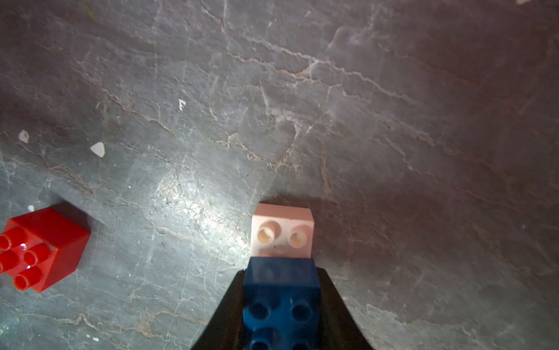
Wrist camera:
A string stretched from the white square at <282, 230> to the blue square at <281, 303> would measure 2.9 cm.
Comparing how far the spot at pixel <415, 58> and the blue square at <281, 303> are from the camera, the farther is the spot at pixel <415, 58>.
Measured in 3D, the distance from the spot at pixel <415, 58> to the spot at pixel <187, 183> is 14.3 cm.
